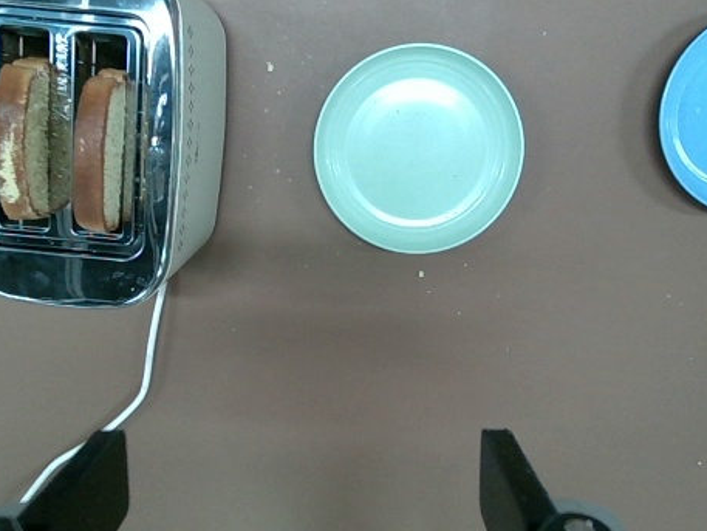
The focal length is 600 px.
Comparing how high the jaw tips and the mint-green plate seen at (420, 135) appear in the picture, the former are lower.
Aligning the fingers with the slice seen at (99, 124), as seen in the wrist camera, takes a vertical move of 100 mm up.
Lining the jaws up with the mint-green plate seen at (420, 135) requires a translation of 83 mm to the right and 103 mm up.
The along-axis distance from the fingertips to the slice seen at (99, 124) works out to 214 mm.
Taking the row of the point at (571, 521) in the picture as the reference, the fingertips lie above it.
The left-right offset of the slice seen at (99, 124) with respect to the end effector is 141 mm to the left.
